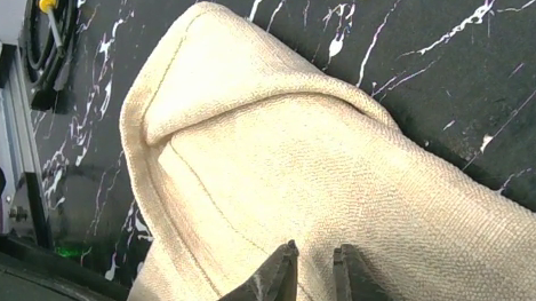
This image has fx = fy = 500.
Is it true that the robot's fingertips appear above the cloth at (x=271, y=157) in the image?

no

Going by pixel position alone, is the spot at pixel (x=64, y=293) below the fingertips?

yes

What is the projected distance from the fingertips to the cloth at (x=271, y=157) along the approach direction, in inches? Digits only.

1.4

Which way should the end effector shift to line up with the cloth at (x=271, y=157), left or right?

left

